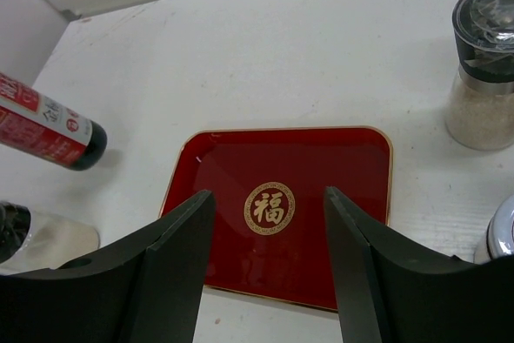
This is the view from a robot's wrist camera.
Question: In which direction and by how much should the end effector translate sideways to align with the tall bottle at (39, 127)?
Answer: left by 0.262 meters

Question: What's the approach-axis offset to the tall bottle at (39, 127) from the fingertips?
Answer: 0.185 meters

